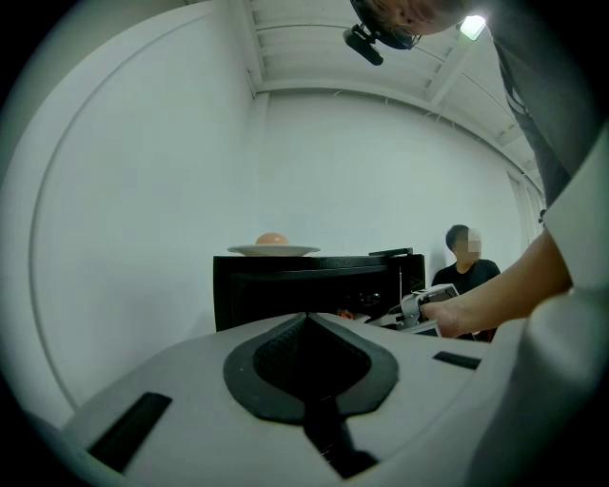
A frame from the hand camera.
Can you estimate how far the surface at (428, 157) is from the surface at (284, 160) in centimeters? Answer in JSON. Answer: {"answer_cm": 142.5}
Give a pixel on the plate, and its distance along the optical axis in centimeters. Answer in JSON. Answer: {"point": [272, 250], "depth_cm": 18.0}
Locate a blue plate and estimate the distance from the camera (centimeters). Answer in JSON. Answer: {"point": null, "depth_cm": null}
